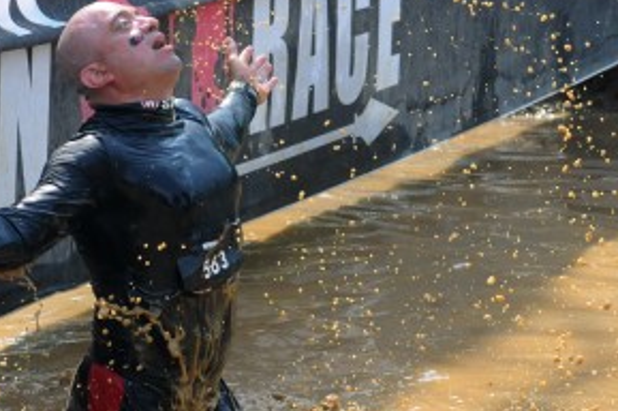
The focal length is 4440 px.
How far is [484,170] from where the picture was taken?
1876 cm

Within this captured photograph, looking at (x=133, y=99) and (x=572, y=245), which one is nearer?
(x=133, y=99)

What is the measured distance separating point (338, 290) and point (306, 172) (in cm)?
45

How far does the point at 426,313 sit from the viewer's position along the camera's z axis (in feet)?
48.2

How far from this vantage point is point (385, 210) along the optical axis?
57.2ft

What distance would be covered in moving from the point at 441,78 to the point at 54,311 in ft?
8.81

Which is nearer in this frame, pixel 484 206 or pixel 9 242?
pixel 9 242

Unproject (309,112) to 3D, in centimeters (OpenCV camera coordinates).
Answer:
(0, -32, 1531)

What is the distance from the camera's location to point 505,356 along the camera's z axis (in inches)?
542

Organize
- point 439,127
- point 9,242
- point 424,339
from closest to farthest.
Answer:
point 9,242 → point 424,339 → point 439,127

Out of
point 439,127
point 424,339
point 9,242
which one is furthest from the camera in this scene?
point 439,127

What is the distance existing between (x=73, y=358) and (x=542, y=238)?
3.20 m

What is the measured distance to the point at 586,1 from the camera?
1923 cm

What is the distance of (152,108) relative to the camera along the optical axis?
11.4m

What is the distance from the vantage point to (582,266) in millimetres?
15764

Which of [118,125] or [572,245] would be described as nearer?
[118,125]

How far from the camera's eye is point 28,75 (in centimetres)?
1239

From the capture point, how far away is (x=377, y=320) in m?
14.6

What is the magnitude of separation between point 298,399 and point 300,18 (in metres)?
2.39

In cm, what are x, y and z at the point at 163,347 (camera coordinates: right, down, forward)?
(-37, 37, 1140)

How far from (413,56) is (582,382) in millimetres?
3516

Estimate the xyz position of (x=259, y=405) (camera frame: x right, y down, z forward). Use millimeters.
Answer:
(-141, 573, 12724)

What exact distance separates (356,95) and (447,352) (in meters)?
2.15
